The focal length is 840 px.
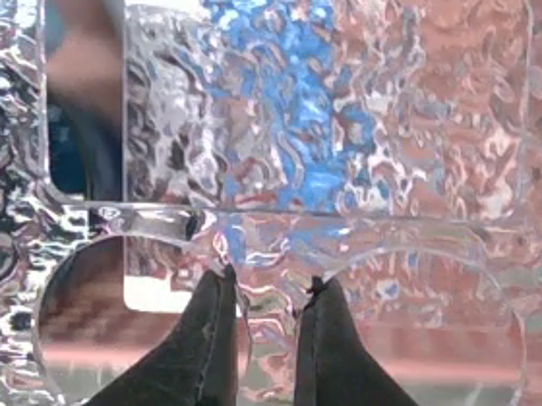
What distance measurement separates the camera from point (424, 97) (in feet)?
0.441

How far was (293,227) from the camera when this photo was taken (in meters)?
0.141

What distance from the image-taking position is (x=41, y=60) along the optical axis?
13.7 centimetres

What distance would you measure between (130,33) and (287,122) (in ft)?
0.096

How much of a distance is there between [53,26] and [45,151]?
2.1 cm

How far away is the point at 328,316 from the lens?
11.9 centimetres

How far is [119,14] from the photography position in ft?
0.446

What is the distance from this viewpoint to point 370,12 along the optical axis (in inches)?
5.20

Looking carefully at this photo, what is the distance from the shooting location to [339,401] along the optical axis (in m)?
0.088

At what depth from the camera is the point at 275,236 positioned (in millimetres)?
141

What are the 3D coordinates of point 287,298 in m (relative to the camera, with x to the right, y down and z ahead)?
(0.003, 0.015, 0.135)

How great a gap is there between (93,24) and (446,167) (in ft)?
0.203

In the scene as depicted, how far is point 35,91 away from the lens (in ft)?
0.451

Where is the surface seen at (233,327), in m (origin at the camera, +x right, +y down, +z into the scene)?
(-0.005, 0.017, 0.118)

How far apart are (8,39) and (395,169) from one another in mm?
66

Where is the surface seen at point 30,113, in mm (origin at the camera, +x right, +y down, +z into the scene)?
(-39, -15, 138)
